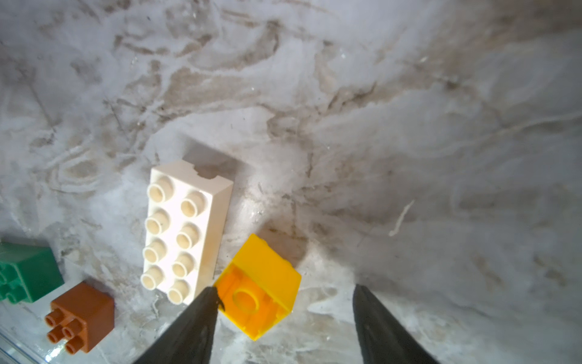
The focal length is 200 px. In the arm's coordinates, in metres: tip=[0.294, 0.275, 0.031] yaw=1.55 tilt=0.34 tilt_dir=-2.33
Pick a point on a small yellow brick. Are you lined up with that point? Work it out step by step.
Small yellow brick: pixel (264, 273)
Where the gripper would land: (288, 297)
Error right in the image ~ -0.010 m
Error up in the image ~ 0.012 m
Image right, in the arm's axes = (cos(yaw), sin(yaw)) = (cos(1.55), sin(1.55)) = (0.021, 1.000)
Image up, in the arm's axes = (-sin(yaw), cos(yaw)) = (-1.000, 0.021)
Move = error right * image right + error up * image up = -0.010 * (0.021, 1.000) + 0.012 * (-1.000, 0.021) = (-0.012, -0.010) m
New position = tip + move = (0.294, 0.275) + (-0.012, -0.010) = (0.282, 0.265) m
Distance to move = sqrt((-0.012)**2 + (-0.010)**2) = 0.016 m
Lined up (within 0.02 m)? 0.016 < 0.02, so yes
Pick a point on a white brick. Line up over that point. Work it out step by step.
White brick: pixel (182, 232)
Where the gripper would land: (288, 297)
Error right in the image ~ -0.046 m
Error up in the image ~ 0.030 m
Image right, in the arm's axes = (cos(yaw), sin(yaw)) = (cos(1.55), sin(1.55)) = (0.021, 1.000)
Image up, in the arm's axes = (-sin(yaw), cos(yaw)) = (-1.000, 0.021)
Move = error right * image right + error up * image up = -0.046 * (0.021, 1.000) + 0.030 * (-1.000, 0.021) = (-0.031, -0.045) m
New position = tip + move = (0.294, 0.275) + (-0.031, -0.045) = (0.263, 0.230) m
Distance to move = sqrt((-0.031)**2 + (-0.045)**2) = 0.055 m
Lined up to begin with (within 0.02 m)? 0.055 >= 0.02, so no
